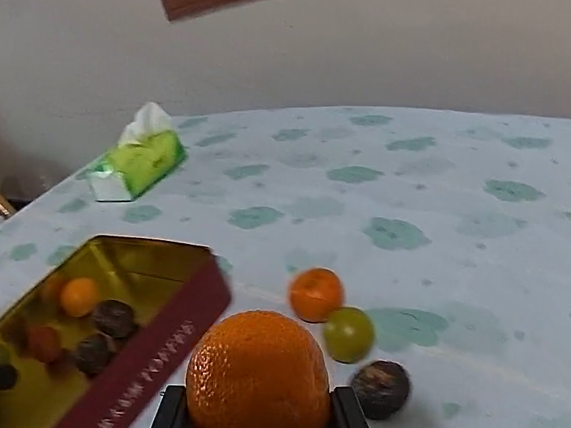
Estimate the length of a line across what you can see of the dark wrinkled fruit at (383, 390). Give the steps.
True size ≈ 3.3 cm
Endpoints: (370, 363), (395, 413)
Size in the image = sqrt((395 - 370)^2 + (413 - 363)^2) = 56 px
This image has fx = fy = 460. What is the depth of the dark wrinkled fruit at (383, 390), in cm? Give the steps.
Depth = focal length * true size / size in the image = 460 * 3.3 / 56 = 27.1 cm
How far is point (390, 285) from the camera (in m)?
0.355
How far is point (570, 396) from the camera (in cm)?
22.8
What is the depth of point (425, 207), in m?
0.430
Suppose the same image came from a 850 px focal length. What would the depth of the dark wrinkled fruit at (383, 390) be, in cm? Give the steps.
Depth = focal length * true size / size in the image = 850 * 3.3 / 56 = 50.1 cm
